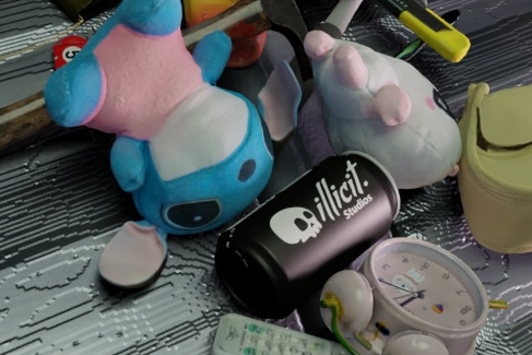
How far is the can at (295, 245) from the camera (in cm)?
79.0
